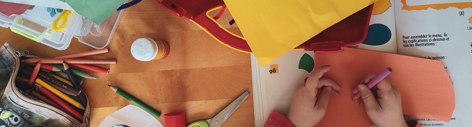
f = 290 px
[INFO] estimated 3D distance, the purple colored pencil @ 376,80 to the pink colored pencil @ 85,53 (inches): 19.9
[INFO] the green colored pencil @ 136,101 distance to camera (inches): 20.8
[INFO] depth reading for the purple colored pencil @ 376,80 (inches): 18.9
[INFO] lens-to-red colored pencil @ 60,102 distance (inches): 20.3
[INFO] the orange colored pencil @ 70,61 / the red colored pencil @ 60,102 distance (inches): 3.0
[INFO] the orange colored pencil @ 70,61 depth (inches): 20.6
